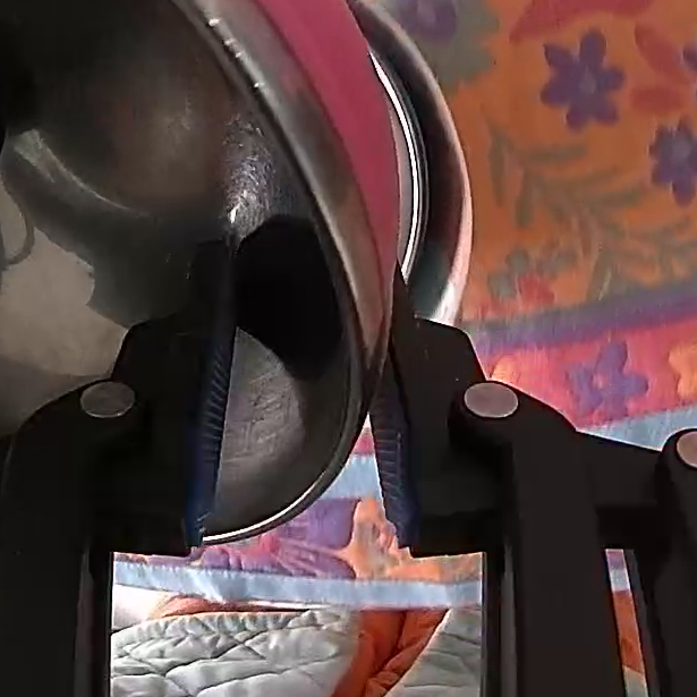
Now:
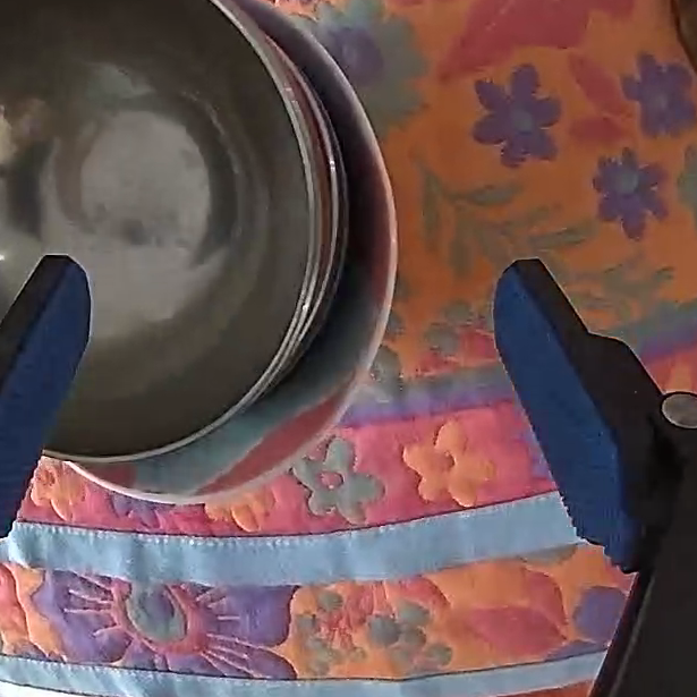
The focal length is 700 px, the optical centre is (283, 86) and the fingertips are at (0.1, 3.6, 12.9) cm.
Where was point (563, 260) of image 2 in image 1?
[618, 219]
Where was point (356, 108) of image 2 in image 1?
[427, 78]
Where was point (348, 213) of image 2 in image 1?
[429, 193]
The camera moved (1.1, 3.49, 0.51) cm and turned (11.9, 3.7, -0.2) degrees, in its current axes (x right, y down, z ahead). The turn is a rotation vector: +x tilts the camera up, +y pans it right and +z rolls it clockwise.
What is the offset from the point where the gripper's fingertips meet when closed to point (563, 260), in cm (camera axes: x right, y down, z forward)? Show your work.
Match in image 1: (618, 219)
Lens distortion: large, but it has little effect on this depth
With the camera's turn undone = (618, 219) rotated by (-11.9, -3.7, 0.2) degrees = (582, 373)
Parallax in y = 373 - 260 = 113 px
Pixels from centre = 373 - 86 = 287 px
Depth = (focal length * move down - pixels from centre * move ahead) / parallax = (700 * 3.49 - 287 * 0.51) / 113 = (2443 - 146.37) / 113 = 2296.63 / 113 = 20.3 cm
Right of the camera ~ 8.8 cm
Down from the camera ~ 5.5 cm
From the fingertips = (right, down, depth) - fingertips = (8.8, 5.5, 20.3) - (0.1, 3.6, 12.9) = (8.7, 1.9, 7.4) cm
Between the fingers? no
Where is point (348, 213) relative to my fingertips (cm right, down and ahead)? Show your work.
Match in image 1: (429, 193)
Lens distortion: small
With the camera's turn undone = (429, 193) rotated by (-11.9, -3.7, 0.2) degrees = (388, 347)
Parallax in y = 347 - 213 = 134 px
Pixels from centre = 347 - 86 = 261 px
Depth = (focal length * move down - pixels from centre * move ahead) / parallax = (700 * 3.49 - 261 * 0.51) / 134 = (2443 - 133.11) / 134 = 2309.89 / 134 = 17.2 cm
Right of the camera = (x - centre x) * depth / focal length = (348 - 283) * 17.2 / 700 = 1.6 cm
Down from the camera = (y - centre y) * depth / focal length = (213 - 86) * 17.2 / 700 = 3.1 cm
From the fingertips = (right, down, depth) - fingertips = (1.6, 3.1, 17.2) - (0.1, 3.6, 12.9) = (1.5, -0.5, 4.3) cm
Between the fingers? no
